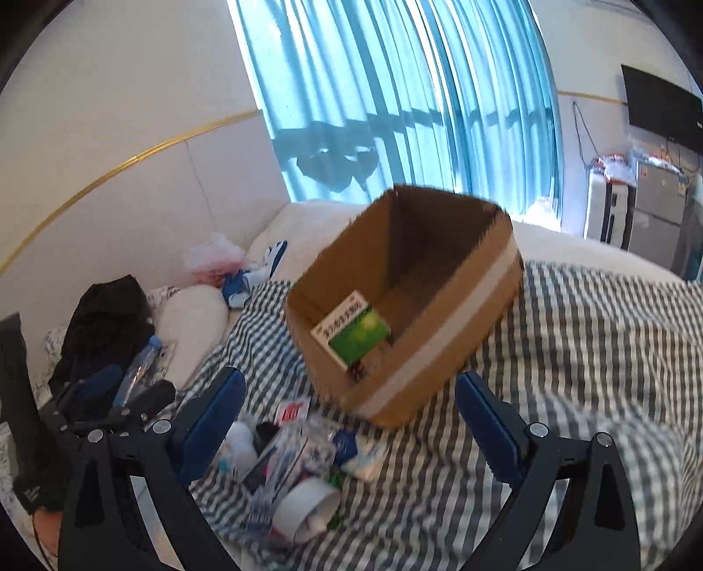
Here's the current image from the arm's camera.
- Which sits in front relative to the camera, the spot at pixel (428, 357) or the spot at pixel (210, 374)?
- the spot at pixel (428, 357)
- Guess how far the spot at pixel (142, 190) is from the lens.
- 64.7 centimetres
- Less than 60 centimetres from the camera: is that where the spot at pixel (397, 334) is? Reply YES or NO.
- YES
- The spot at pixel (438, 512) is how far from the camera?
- 17.7 centimetres
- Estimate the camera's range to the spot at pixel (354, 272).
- 45.2 centimetres
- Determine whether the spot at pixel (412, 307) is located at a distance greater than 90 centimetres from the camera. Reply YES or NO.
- NO
